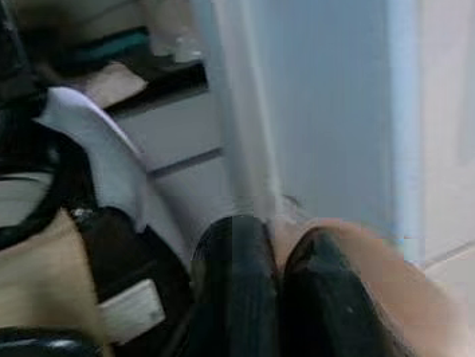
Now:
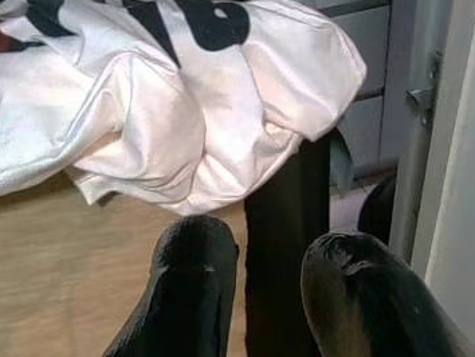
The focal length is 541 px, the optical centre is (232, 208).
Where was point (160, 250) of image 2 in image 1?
on the gripper
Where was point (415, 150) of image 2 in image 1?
hidden
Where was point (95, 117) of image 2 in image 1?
out of view
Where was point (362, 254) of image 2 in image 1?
on the gripper
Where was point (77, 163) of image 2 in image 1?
out of view
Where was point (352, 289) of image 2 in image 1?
on the gripper
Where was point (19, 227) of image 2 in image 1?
out of view
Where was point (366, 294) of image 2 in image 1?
on the gripper
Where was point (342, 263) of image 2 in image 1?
on the gripper
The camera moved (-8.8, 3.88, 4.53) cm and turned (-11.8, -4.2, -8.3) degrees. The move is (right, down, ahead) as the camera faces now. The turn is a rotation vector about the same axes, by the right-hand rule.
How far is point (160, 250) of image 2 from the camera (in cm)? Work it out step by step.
Same point in image 1: it moves with the camera, so can't triangulate
Estimated depth ~ 9.4 cm
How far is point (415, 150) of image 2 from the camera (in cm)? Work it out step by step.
Same point in image 1: hidden, so can't triangulate
Estimated depth ~ 43.3 cm
